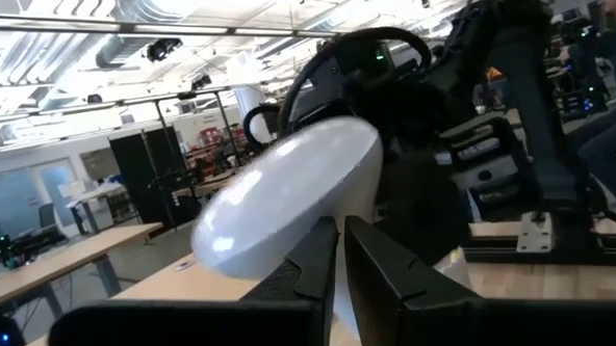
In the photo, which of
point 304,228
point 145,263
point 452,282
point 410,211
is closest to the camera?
point 452,282

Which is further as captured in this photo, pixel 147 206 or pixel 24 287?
pixel 147 206

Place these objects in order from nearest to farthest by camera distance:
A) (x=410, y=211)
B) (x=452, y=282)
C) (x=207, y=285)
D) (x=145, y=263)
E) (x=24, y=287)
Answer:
(x=452, y=282) < (x=410, y=211) < (x=207, y=285) < (x=24, y=287) < (x=145, y=263)

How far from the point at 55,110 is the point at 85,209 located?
1.39 m

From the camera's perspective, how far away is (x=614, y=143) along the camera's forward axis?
1642 millimetres

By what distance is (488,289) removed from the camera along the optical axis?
1.733 feet

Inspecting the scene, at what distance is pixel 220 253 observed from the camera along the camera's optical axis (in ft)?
0.40

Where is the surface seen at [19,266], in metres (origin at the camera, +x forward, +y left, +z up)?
(2.284, 1.955, -0.634)

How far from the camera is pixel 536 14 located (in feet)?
1.35

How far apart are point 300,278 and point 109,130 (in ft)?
18.04

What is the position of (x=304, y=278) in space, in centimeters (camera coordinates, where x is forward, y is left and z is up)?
(6.4, 0.1, -2.0)

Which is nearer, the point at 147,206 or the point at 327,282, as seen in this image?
the point at 327,282

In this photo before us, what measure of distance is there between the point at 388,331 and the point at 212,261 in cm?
7.7

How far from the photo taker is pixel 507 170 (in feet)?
0.54

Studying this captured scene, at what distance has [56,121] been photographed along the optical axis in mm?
4494

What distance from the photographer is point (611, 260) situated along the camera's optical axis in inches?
19.35

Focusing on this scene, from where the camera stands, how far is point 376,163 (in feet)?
0.42

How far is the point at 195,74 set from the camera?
528.9 centimetres

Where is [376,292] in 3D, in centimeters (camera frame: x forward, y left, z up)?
(7.2, -1.5, -2.6)

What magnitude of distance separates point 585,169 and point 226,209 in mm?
567

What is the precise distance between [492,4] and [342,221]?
15.25 inches

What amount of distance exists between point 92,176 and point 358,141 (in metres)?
5.38

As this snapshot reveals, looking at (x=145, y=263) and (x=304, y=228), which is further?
(x=145, y=263)
